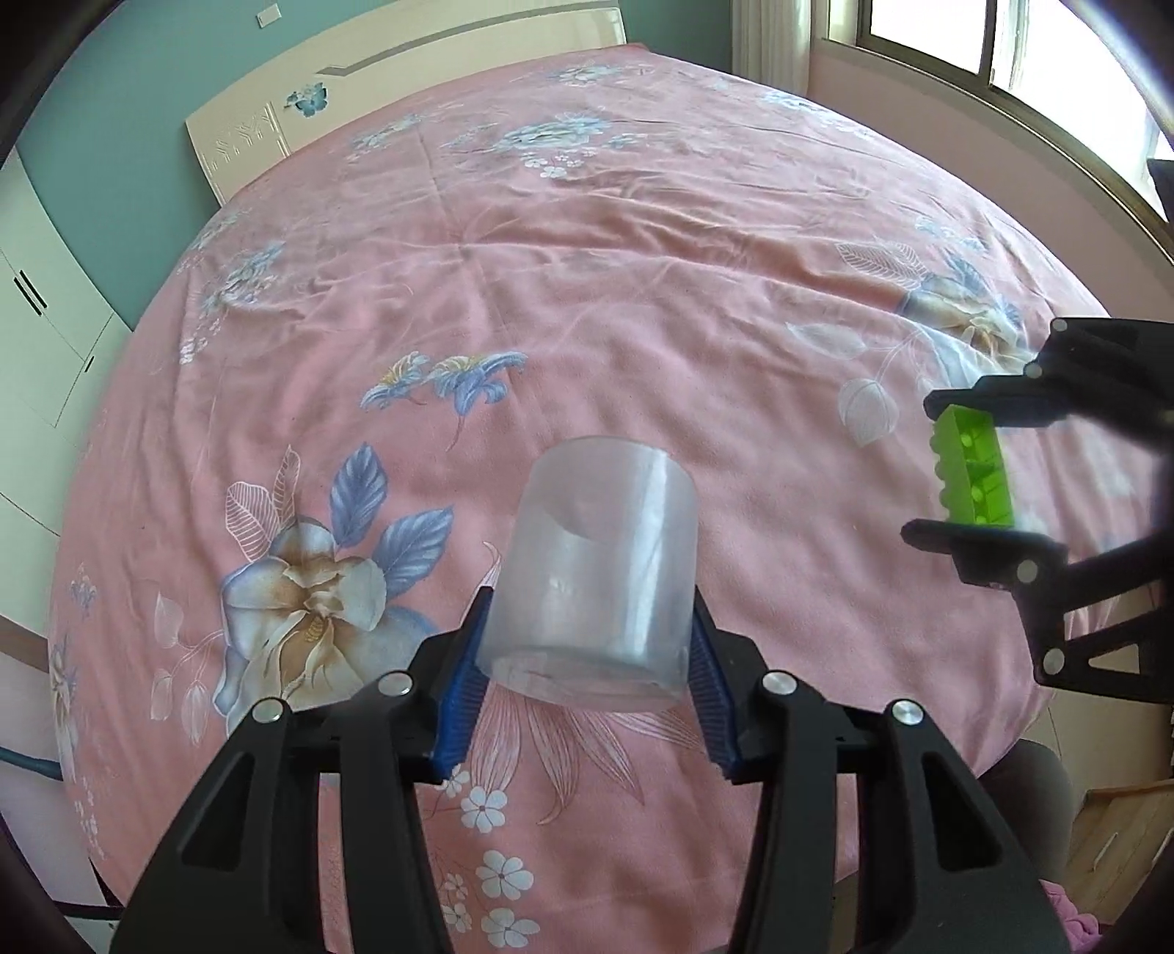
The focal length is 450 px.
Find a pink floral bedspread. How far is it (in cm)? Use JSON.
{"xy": [687, 260], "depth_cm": 36.6}
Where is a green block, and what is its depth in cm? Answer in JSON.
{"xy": [976, 494], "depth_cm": 10.4}
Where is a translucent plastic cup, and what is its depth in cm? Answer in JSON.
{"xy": [588, 624], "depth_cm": 8.3}
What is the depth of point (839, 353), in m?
0.287
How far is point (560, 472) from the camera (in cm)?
10.3
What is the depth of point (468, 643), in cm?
9.0
